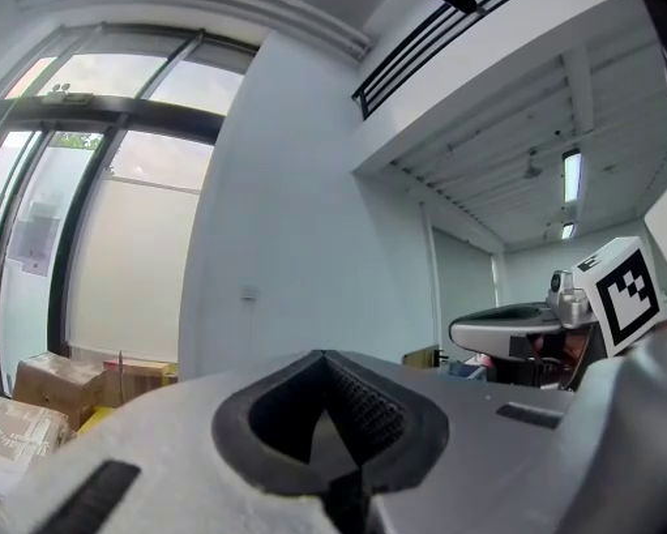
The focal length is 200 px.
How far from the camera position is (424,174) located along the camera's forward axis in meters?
2.188

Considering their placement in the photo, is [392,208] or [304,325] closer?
[304,325]

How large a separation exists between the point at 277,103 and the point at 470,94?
1.575 metres

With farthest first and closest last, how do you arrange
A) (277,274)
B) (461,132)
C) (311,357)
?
1. (461,132)
2. (277,274)
3. (311,357)

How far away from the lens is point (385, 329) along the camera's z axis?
166.7cm

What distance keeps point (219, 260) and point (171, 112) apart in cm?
152.8

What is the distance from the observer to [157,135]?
1.098 meters

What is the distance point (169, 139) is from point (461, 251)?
14.524 ft

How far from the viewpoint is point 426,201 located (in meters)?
2.418

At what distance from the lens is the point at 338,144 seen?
69.02 inches

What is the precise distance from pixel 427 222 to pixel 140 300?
9.815ft

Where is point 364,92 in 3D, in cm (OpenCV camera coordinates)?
(43.7, -221.9, 196.5)

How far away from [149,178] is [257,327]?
4.654 feet

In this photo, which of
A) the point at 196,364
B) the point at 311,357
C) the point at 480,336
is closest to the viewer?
the point at 311,357

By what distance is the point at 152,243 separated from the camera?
104.5 cm

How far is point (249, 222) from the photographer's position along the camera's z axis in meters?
1.161

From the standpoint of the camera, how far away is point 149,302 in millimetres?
988

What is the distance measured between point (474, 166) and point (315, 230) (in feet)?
6.839

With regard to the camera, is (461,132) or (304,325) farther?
(461,132)

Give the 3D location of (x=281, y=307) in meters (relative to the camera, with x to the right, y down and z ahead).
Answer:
(-0.324, 0.256, 1.193)

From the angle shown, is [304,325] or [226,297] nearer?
[226,297]

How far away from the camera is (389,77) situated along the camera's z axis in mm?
1656

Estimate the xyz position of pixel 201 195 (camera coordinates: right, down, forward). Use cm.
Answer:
(-80.3, -43.4, 100.4)
